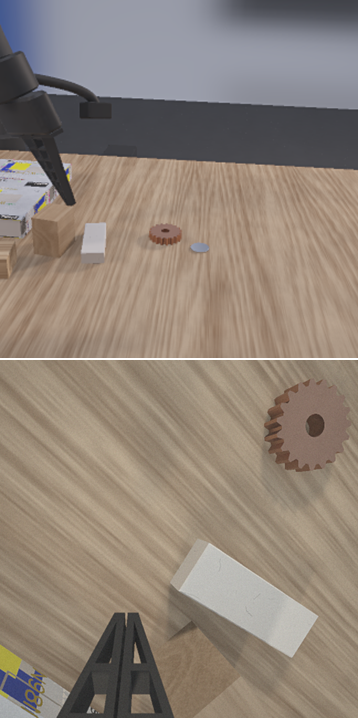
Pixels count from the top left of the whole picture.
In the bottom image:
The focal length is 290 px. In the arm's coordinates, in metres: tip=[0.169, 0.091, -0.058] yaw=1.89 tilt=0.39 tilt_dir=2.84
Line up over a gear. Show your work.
Gear: pixel (319, 423)
Going straight down, the gripper lands at: (116, 594)
Error right in the picture ≈ 0.111 m
Error up in the picture ≈ 0.090 m
Picture right, in the arm's axes = (cos(yaw), sin(yaw)) = (cos(1.89), sin(1.89)) = (-0.314, 0.949)
Picture up, in the arm's axes = (-sin(yaw), cos(yaw)) = (-0.949, -0.314)
Move = error right * picture right + error up * picture up = 0.111 * (-0.314, 0.949) + 0.090 * (-0.949, -0.314) = (-0.120, 0.077) m
New position = tip + move = (0.169, 0.091) + (-0.120, 0.077) = (0.049, 0.168) m
Distance to move = sqrt((-0.120)^2 + 0.077^2) = 0.143 m
Already lined up (within 0.02 m)? 0.143 >= 0.02, so no
